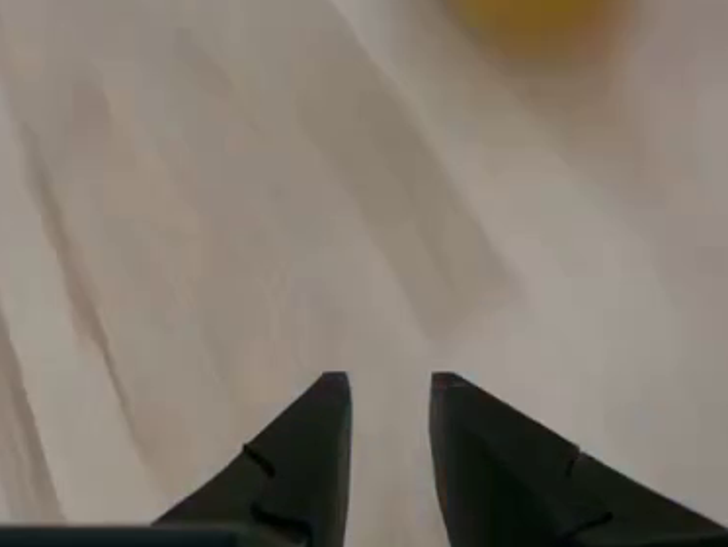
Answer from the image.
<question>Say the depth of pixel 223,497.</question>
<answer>6.2 cm</answer>
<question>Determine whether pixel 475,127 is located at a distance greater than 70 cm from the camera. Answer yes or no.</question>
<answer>no</answer>
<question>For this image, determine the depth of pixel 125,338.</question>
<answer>29.7 cm</answer>
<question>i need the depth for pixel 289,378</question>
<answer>27.8 cm</answer>
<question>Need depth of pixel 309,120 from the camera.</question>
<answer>31.9 cm</answer>
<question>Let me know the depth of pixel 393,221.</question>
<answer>29.4 cm</answer>
